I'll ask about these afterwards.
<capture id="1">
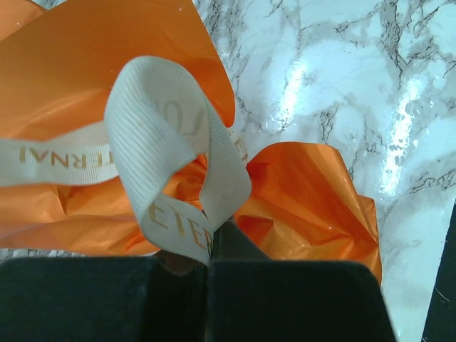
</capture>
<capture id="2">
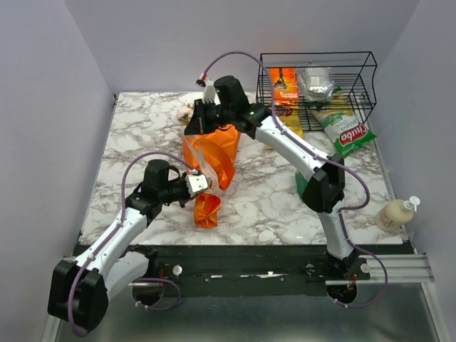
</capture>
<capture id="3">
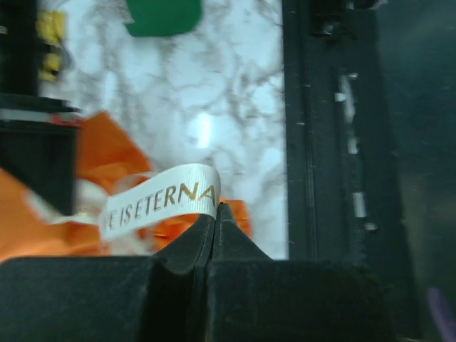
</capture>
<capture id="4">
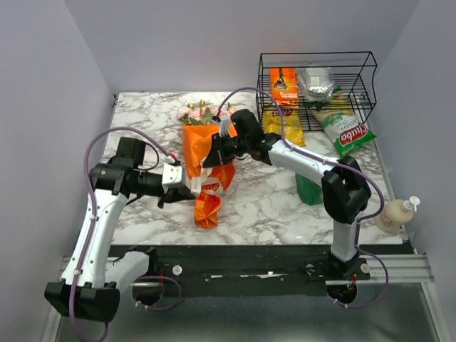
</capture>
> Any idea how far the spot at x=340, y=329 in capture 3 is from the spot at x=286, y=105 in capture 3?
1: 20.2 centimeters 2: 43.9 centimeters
2
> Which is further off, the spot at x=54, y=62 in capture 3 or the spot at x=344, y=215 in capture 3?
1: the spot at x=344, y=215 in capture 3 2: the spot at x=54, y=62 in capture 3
2
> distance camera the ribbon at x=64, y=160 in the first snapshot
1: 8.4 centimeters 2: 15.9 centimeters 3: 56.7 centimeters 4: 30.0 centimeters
2
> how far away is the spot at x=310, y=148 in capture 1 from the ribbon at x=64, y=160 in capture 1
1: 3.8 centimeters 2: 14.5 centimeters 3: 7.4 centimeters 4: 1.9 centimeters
2
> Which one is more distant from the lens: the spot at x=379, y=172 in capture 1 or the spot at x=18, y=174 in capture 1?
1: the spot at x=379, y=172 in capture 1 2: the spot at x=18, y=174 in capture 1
1
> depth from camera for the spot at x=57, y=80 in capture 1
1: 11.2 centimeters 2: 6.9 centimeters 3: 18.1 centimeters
3
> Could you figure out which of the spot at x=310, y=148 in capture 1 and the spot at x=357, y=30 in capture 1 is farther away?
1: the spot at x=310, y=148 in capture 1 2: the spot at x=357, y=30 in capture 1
2
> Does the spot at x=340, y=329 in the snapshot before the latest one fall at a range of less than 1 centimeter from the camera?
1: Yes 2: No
2
